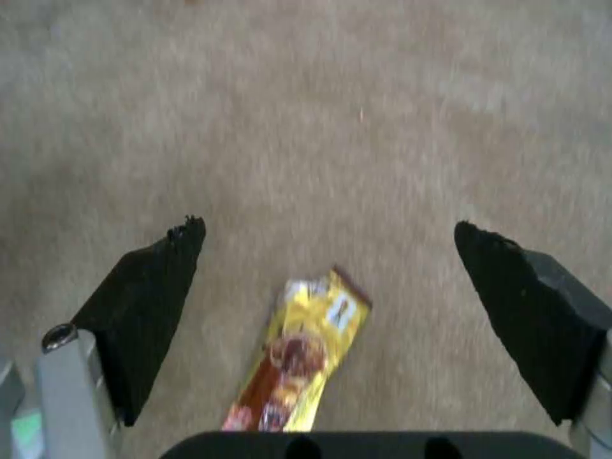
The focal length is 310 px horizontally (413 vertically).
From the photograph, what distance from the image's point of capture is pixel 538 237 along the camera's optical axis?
0.380 metres

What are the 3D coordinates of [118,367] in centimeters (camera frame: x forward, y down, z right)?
(7.1, 2.4, -4.4)

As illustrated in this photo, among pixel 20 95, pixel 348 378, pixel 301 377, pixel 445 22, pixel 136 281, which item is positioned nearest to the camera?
pixel 136 281

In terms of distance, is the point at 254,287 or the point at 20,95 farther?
the point at 20,95

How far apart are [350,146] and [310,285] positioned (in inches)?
6.38

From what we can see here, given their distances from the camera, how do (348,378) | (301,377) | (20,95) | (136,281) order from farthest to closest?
1. (20,95)
2. (348,378)
3. (301,377)
4. (136,281)

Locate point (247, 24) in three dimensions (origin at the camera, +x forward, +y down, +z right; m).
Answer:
(0.463, -0.231, -0.090)

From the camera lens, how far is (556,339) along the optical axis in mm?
80

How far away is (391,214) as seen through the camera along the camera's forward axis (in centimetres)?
37.0

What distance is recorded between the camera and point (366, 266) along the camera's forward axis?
342 mm

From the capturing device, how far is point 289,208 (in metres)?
0.360

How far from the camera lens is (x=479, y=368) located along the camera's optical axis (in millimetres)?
316

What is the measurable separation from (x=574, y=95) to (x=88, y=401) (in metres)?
0.644

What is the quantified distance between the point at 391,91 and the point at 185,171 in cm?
29.2

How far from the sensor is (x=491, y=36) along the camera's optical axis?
51.2 centimetres

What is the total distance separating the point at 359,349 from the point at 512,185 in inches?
10.69

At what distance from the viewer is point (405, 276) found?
0.343 m

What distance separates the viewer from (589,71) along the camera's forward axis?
50.4 cm

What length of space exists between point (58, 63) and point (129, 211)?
7.99 inches

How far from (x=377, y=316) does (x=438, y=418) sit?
9.0cm

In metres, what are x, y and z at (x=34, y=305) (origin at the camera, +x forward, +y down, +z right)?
(0.289, 0.053, -0.256)

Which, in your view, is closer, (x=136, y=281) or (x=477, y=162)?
(x=136, y=281)

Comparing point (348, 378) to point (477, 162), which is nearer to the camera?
point (348, 378)
